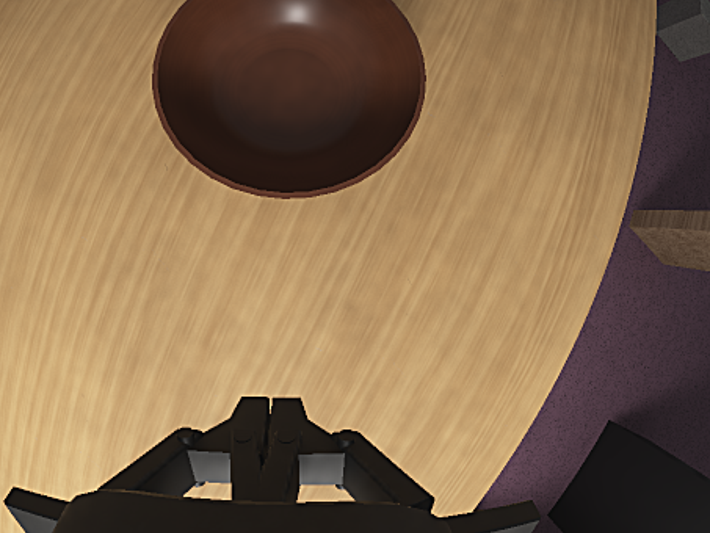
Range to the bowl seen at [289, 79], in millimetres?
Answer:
214
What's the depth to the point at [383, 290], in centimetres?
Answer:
24.2
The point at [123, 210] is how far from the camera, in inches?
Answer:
8.1
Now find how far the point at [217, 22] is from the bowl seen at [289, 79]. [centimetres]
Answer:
5.7
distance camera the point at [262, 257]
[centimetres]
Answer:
22.6
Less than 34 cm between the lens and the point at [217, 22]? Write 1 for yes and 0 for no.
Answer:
1
